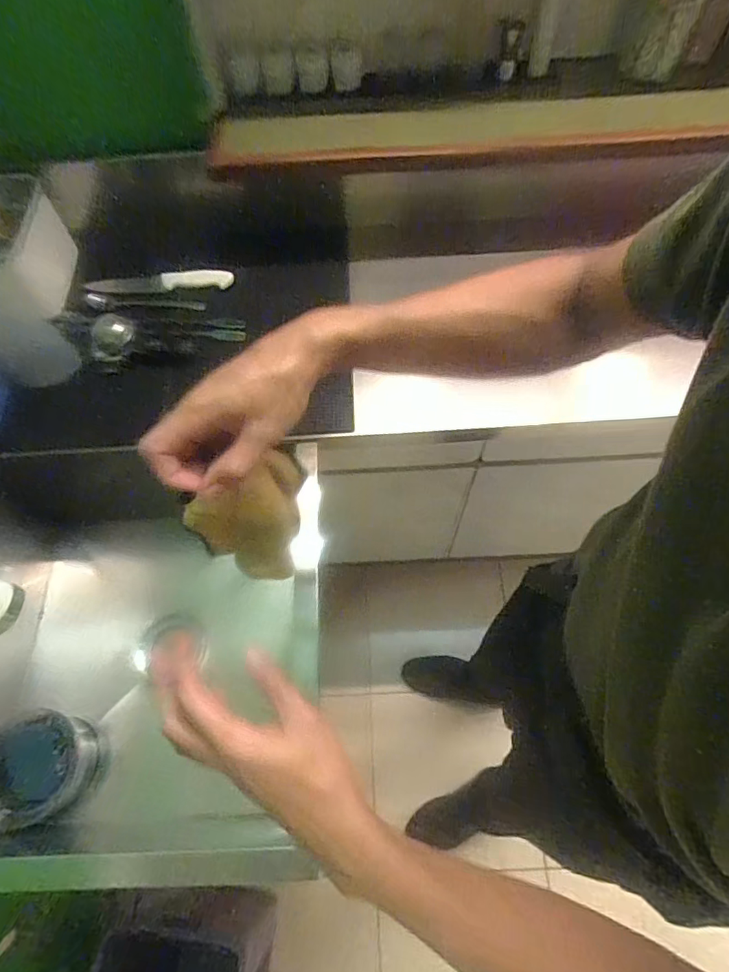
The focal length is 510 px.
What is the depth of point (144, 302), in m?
0.869
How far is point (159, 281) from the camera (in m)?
0.874
